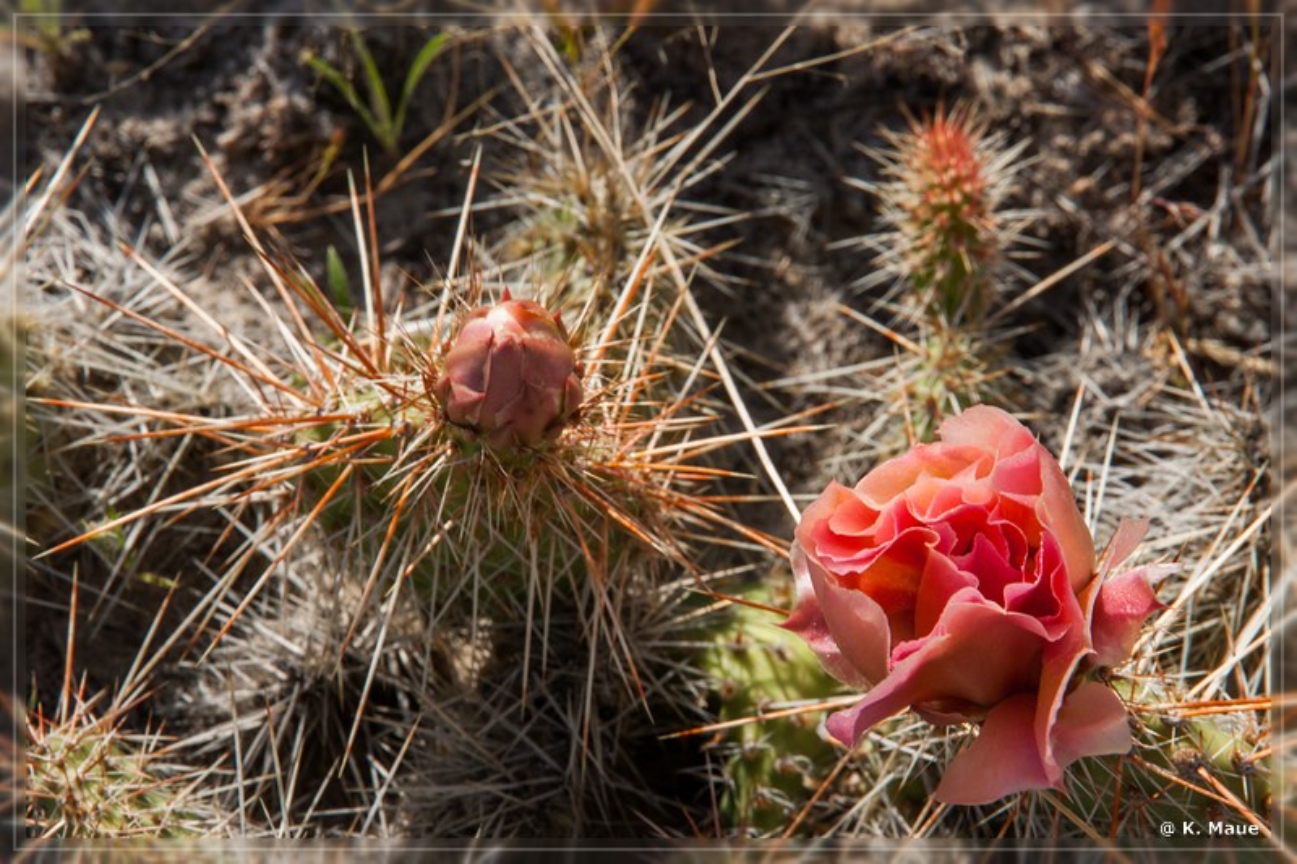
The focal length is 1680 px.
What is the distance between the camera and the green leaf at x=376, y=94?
13.4 in
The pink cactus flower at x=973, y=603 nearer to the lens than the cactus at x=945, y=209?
Yes
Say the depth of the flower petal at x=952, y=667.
8.6 in
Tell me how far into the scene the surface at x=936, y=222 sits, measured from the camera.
12.2 in
